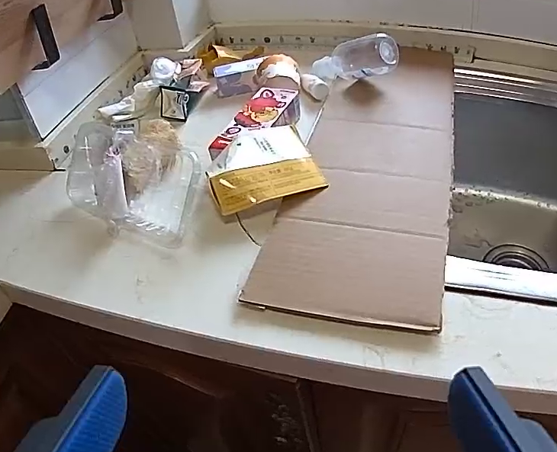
How far is the spot at <548, 323> from me, looking through this camera, in mm? Answer: About 336 millimetres from the camera.
how far is the empty plastic bottle at <362, 53> from the steel sink at <543, 177> in real life
Measure in mm. Answer: roughly 361 millimetres
Depth of the flat cardboard sheet at <370, 207> from the viewer, in mm? Answer: Roughly 447 millimetres from the viewpoint.
In terms of depth, which comes first from the camera: the spot at <252, 35> or the yellow packet at <268, 181>? Answer: The yellow packet at <268, 181> sits closer.
how far away is the red carton at <260, 117> from the camera in this shot
Measure in mm. Answer: I'd estimate 533 millimetres.
Give me the range from the camera to the steel sink at <543, 177>. Measure in mm. Answer: Around 668 millimetres.
how far apart the red carton at <260, 117> and the yellow packet at <268, 181>
Measure in mm. Answer: Just about 113 millimetres.
Given the empty plastic bottle at <362, 53> and the spot at <495, 212>, return the one closer to the camera. Answer: I'd say the empty plastic bottle at <362, 53>.
